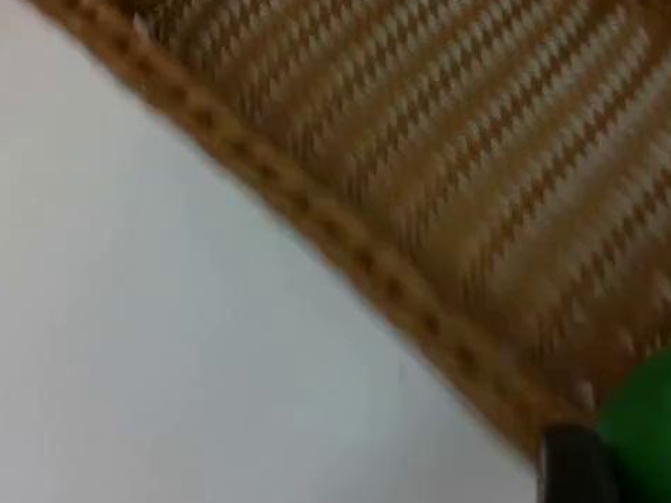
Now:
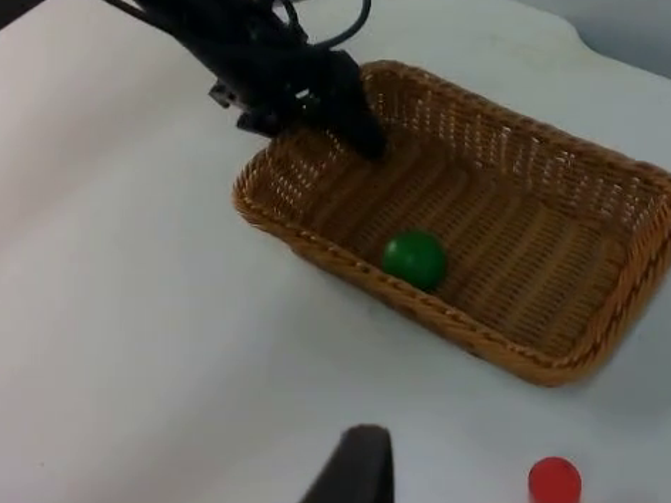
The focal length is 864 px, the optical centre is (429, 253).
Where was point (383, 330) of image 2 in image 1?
[417, 387]
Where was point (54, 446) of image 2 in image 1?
[31, 452]
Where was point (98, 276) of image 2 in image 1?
[106, 244]
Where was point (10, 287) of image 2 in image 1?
[3, 236]
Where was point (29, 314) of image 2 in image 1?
[21, 276]
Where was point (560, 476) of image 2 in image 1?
out of view
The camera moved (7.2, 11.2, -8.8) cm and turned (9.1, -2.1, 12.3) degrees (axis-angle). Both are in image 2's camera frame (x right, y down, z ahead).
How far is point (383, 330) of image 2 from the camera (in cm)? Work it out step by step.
Same point in image 1: (417, 387)
Lens distortion: small
With the camera's turn undone = (417, 387) rotated by (-9.1, 2.1, -12.3) degrees = (494, 527)
Disparity in y = 527 - 330 = 197 px
Pixels from centre = 527 - 253 = 274 px
Depth = (focal length · move down - pixels from centre · move ahead) / disparity = (864 · 11.2 - 274 · (-8.8)) / 197 = (9676.8 - (-2411.2)) / 197 = 12088 / 197 = 61.4 cm
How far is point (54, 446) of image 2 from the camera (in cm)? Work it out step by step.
Same point in image 1: (31, 452)
Lens distortion: small
With the camera's turn undone = (31, 452) rotated by (-9.1, 2.1, -12.3) degrees = (115, 680)
Disparity in y = 680 - 446 = 234 px
Pixels from centre = 680 - 253 = 427 px
Depth = (focal length · move down - pixels from centre · move ahead) / disparity = (864 · 11.2 - 427 · (-8.8)) / 234 = (9676.8 - (-3757.6)) / 234 = 13434.4 / 234 = 57.4 cm
